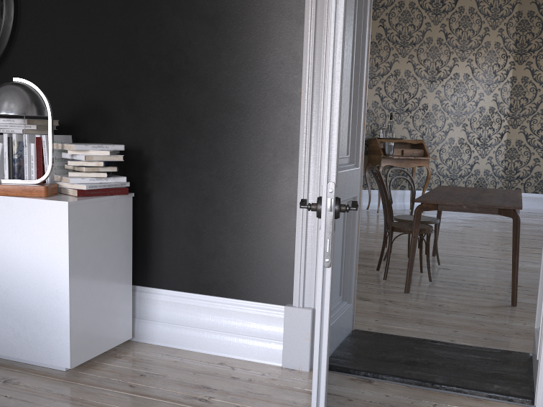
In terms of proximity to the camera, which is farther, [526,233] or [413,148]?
[413,148]

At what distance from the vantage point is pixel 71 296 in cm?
311

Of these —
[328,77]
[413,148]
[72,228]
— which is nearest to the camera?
[328,77]

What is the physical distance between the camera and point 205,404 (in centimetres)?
289

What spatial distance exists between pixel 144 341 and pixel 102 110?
137 centimetres

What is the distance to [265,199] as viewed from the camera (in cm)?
339

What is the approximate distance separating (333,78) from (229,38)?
137 centimetres

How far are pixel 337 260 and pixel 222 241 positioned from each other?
692 millimetres

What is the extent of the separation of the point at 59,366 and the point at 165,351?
0.62 m

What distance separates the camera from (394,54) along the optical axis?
10.7m

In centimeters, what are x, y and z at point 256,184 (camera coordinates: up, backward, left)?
(10, -340, 8)

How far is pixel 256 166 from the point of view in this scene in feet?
11.1

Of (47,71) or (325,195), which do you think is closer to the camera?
(325,195)

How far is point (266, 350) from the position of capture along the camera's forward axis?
342 cm

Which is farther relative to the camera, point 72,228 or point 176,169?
point 176,169

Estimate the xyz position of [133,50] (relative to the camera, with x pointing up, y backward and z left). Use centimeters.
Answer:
(85, -359, 77)

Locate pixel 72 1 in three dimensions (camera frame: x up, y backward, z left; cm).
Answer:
(116, -371, 115)

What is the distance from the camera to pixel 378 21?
10.6 meters

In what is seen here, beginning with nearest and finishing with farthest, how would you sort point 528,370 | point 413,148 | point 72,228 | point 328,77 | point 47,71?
point 328,77 < point 72,228 < point 528,370 < point 47,71 < point 413,148

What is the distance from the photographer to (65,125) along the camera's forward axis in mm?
3807

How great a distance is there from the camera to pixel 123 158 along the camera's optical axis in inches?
145

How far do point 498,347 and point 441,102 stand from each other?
7786 millimetres

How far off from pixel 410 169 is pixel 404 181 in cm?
23
